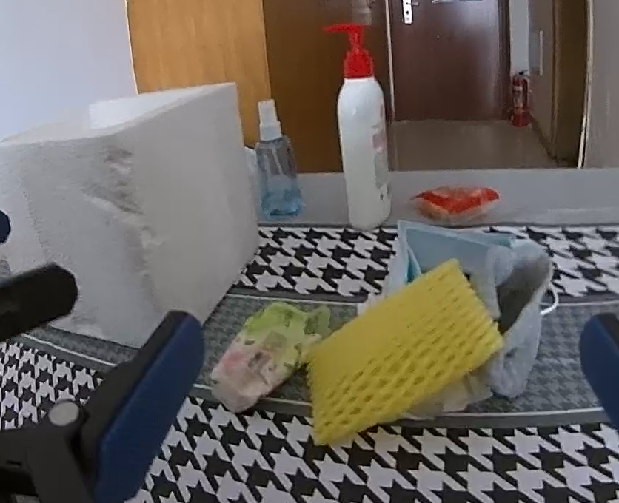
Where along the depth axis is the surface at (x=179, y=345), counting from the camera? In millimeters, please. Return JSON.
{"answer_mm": 103}
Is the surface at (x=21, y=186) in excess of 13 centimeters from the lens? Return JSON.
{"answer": true}
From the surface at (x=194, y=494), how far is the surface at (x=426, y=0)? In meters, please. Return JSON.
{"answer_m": 3.883}
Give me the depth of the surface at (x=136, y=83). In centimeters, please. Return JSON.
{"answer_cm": 161.8}
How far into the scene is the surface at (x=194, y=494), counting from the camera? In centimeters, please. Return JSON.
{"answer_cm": 21.1}
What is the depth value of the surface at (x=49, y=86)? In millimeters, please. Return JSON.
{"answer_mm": 1215}
